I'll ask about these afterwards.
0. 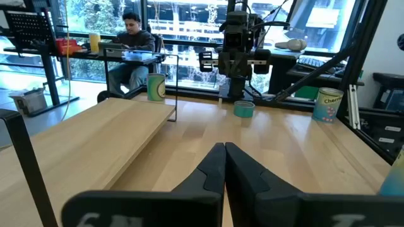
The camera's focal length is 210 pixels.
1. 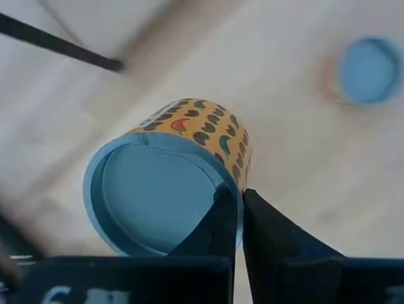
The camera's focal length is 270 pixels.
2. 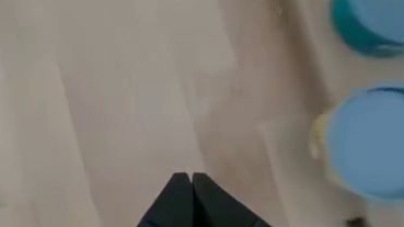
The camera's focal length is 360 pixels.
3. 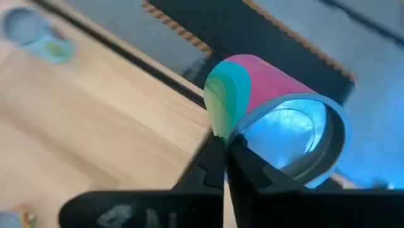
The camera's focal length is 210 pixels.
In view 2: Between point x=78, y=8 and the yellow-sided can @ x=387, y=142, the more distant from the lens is point x=78, y=8.
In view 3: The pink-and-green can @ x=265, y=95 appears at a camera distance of 0.3 feet.
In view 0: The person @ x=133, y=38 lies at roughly 7.4 feet from the camera.
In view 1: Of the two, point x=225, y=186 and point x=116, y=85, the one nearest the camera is point x=225, y=186.
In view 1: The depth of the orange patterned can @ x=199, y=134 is 0.3 feet.
